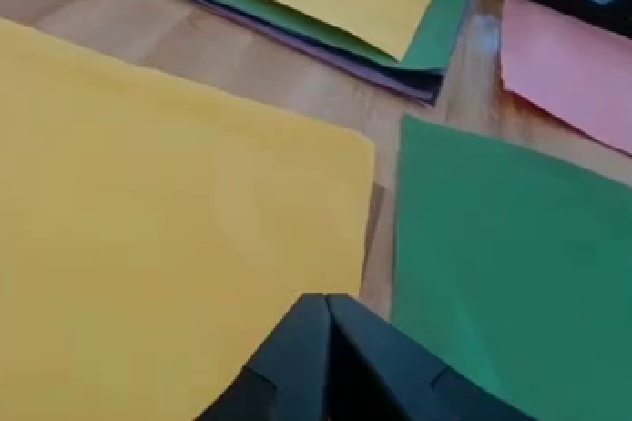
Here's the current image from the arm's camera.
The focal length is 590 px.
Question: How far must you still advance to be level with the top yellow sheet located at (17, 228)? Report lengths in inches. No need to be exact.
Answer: 4

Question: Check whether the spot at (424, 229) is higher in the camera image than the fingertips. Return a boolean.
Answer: True

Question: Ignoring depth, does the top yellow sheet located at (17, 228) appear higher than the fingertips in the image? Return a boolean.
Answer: True

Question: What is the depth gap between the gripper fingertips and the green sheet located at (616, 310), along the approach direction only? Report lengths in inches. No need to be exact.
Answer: 6

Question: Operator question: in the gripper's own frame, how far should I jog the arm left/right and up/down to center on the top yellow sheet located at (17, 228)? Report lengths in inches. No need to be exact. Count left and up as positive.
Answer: (4, -1)

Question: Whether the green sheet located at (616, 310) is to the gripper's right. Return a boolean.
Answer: True

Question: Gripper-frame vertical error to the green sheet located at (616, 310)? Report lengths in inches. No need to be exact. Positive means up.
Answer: -3

